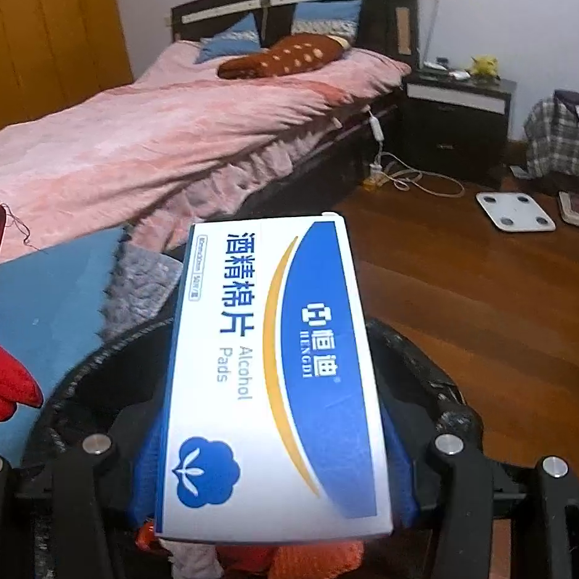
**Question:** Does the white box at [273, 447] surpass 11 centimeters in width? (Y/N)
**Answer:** N.

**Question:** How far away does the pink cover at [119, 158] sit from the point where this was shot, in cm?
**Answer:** 84.1 centimeters.

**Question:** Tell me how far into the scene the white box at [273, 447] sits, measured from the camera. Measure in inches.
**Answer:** 3.2 inches.

